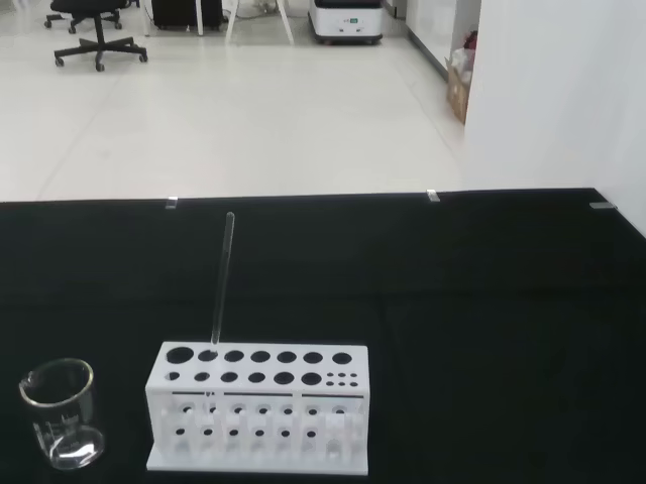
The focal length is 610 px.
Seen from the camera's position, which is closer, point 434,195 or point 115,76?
point 434,195

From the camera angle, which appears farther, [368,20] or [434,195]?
[368,20]

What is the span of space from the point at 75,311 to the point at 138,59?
393.0cm

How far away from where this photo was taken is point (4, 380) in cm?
75.0

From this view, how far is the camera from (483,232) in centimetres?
108.1

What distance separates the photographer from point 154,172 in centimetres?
281.4

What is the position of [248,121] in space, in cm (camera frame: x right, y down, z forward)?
(-42.6, -67.0, 339.7)

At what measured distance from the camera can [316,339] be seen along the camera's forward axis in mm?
824

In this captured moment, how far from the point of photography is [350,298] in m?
0.903

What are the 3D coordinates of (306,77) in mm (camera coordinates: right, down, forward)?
(-133, -1111, 4132)

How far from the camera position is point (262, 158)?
9.776ft

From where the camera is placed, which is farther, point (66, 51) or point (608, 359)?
point (66, 51)

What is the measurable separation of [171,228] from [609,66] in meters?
0.859

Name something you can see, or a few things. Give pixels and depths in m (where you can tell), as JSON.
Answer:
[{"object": "rod", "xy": [223, 277]}, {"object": "rack", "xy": [257, 408], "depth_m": 0.641}]

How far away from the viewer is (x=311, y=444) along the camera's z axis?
0.655m

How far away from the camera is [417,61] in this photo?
4.496 m

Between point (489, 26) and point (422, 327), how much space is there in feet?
3.690

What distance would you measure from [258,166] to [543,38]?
1.718 m
